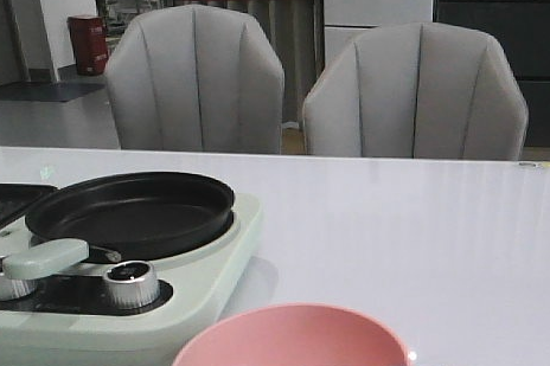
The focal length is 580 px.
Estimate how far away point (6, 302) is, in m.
0.38
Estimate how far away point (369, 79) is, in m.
1.31
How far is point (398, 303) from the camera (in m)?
0.51
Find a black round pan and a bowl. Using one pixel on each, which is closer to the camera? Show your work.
Black round pan: pixel (147, 216), depth: about 53.0 cm
Bowl: pixel (248, 351), depth: about 37.3 cm
Comparison: 37.3 < 53.0
Answer: bowl
